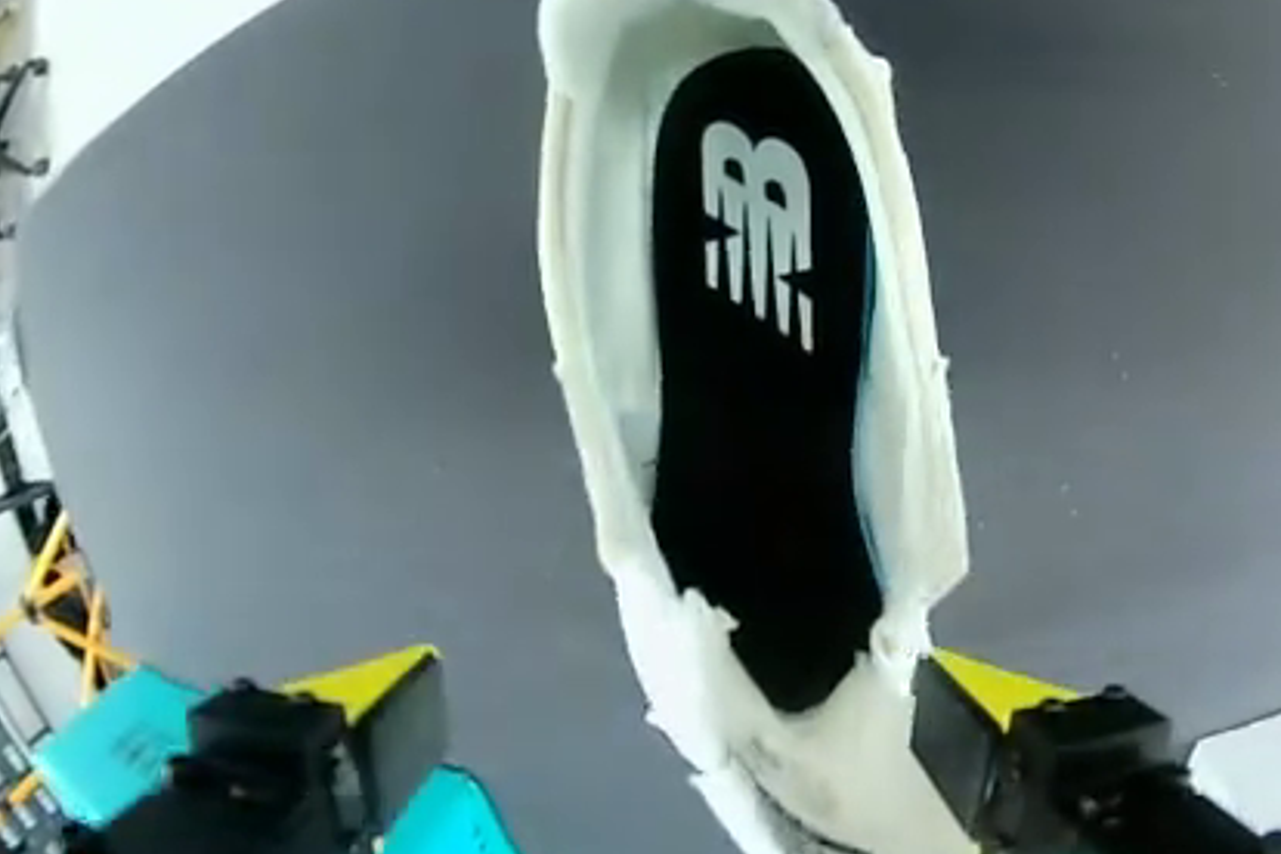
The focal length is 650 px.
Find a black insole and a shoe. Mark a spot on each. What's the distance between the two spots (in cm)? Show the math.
Black insole: pixel (762, 218), depth ≈ 15.6 cm
Shoe: pixel (734, 280), depth ≈ 16.5 cm
Gap across the image ≈ 1.6 cm
Depth gap = 16.5 − 15.6 = 0.9 cm
Straight-line distance = √(gap across the image² + depth gap²) = √(1.6² + 0.9²) = 1.8 cm
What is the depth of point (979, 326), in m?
0.20
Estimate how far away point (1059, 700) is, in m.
0.08
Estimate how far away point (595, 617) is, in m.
0.27
